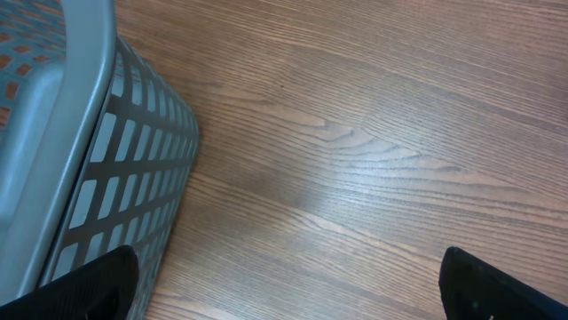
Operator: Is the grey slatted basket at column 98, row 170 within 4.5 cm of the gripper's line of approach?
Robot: No.
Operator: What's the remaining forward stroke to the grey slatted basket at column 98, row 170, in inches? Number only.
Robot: 2.8
